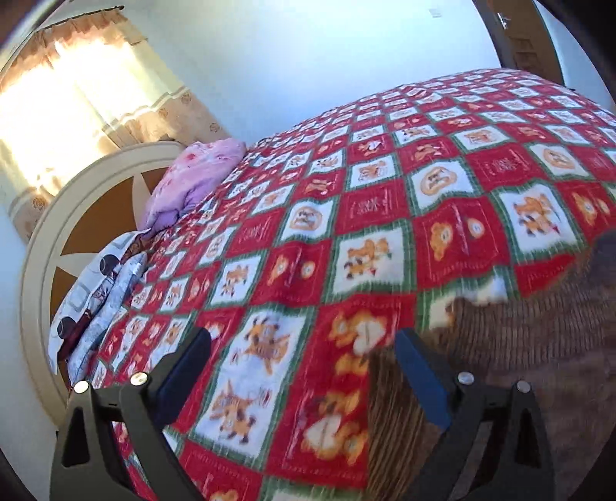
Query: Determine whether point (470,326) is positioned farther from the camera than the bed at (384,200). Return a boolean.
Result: False
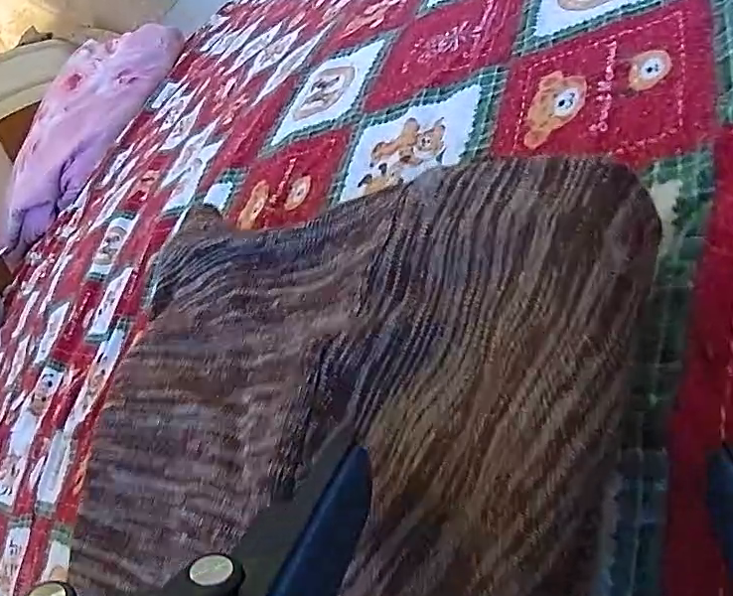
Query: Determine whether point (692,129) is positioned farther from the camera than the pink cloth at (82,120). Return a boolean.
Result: False
